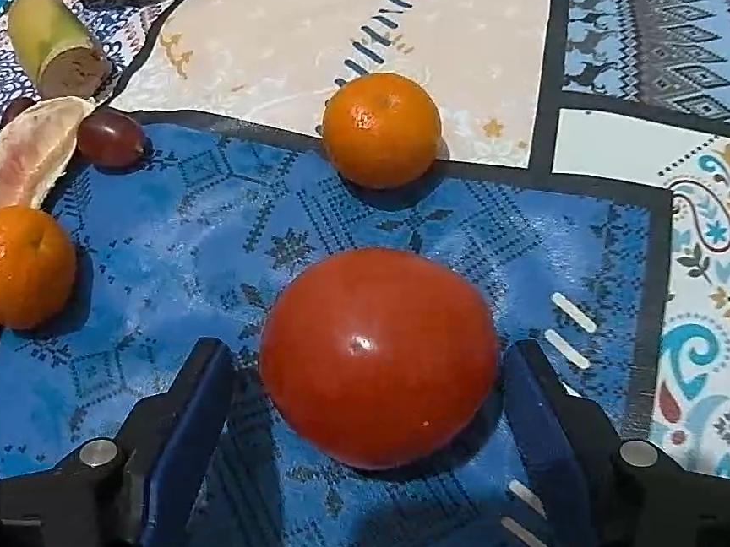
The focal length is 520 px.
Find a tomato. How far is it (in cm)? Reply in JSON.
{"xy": [380, 353], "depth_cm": 9.2}
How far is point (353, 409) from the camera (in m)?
0.09
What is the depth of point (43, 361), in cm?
13.0
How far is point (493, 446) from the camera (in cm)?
11.1
